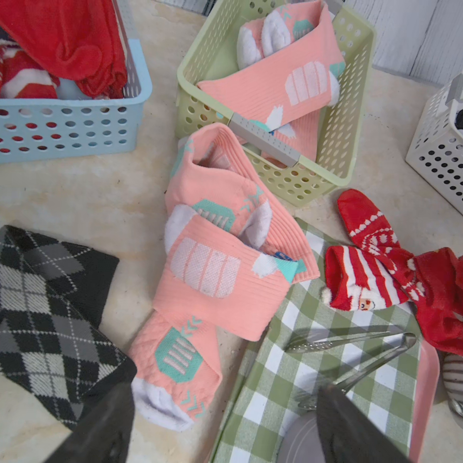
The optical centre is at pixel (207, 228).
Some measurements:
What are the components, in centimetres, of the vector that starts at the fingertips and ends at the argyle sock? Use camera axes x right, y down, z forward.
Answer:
(-16.2, 0.2, 12.1)
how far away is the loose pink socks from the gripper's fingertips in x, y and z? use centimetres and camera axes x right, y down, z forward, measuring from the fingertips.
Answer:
(-0.2, -4.0, 13.0)
